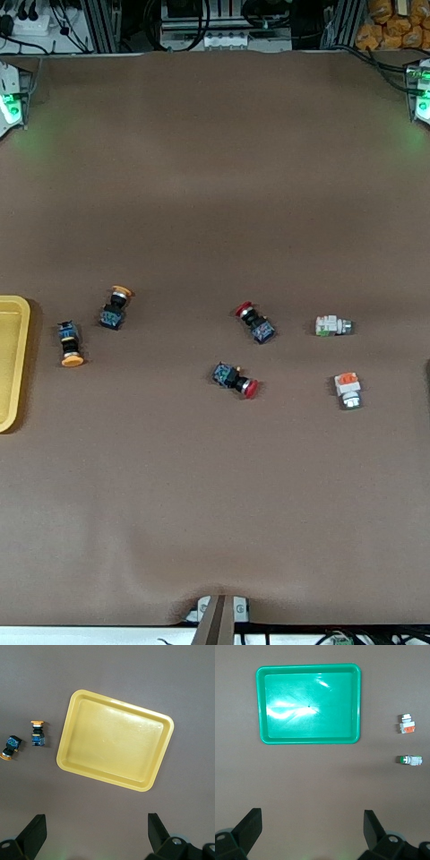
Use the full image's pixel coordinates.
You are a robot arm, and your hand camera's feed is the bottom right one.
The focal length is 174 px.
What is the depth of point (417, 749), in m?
0.60
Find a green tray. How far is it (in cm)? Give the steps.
Pixel: (309, 741)
Opposite edges: (257, 704), (360, 703)
Size in pixels = √((360 − 257)² + (704 − 703)²) = 103 px
Actual size ≈ 33.7 cm
Depth = focal length × actual size / size in pixels = 174 × 33.7 / 103 = 56.9 cm
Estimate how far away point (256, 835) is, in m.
0.14
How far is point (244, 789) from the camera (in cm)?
65.2
